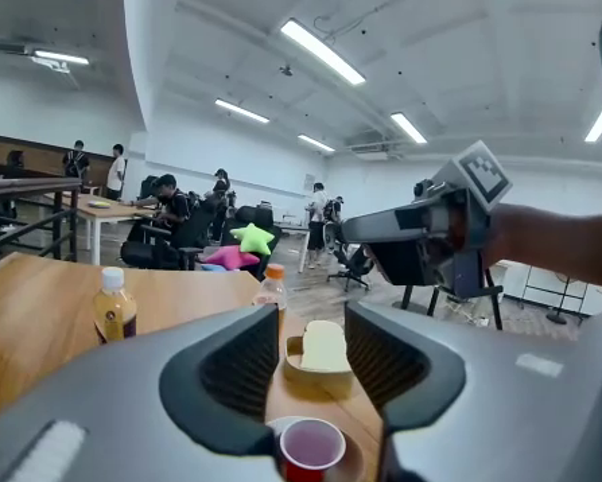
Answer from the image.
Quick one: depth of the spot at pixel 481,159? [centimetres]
15.3 cm
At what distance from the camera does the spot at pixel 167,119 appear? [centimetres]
410.1 cm
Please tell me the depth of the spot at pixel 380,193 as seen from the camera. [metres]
5.420 m
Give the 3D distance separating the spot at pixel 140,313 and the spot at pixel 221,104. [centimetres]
446.4 cm
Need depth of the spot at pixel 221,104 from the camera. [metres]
3.519 m
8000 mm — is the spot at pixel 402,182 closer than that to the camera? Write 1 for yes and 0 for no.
1
